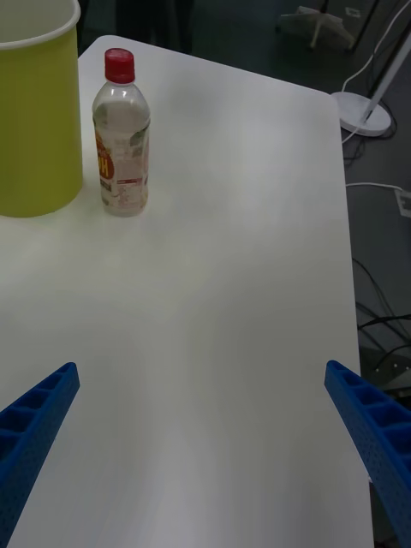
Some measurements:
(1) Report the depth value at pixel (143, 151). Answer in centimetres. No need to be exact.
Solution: 41 centimetres.
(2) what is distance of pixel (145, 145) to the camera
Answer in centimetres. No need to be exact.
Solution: 41 centimetres.
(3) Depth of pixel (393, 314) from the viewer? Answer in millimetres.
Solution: 1443 millimetres.
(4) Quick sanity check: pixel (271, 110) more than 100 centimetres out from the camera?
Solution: Nope.
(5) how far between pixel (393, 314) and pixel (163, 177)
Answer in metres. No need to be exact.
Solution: 1.29 metres.
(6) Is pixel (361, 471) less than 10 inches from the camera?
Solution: Nope.
